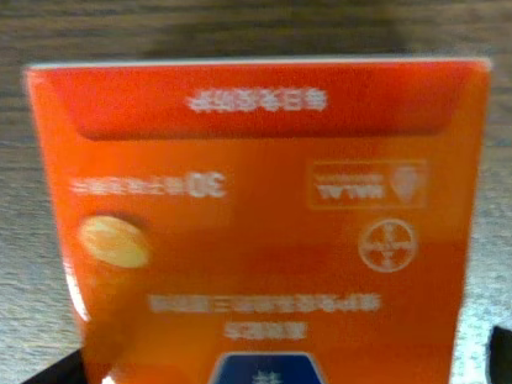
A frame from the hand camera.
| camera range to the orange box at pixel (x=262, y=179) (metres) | 0.061 |
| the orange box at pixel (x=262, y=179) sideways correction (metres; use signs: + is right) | -0.004 |
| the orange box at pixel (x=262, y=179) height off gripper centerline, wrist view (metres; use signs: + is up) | +0.050 |
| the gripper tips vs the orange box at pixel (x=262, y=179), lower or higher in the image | lower |
